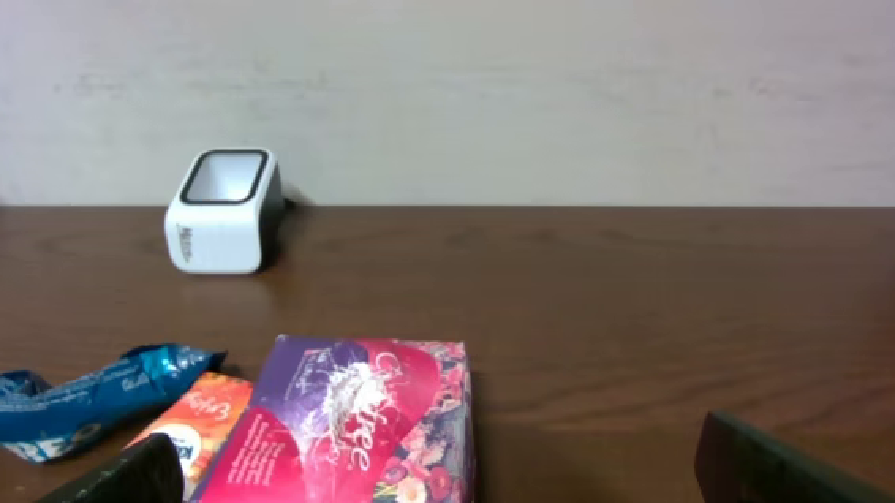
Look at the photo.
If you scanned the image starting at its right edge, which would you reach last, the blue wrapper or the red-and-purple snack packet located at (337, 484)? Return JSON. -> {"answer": "the blue wrapper"}
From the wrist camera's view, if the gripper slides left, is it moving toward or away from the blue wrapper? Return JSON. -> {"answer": "toward"}
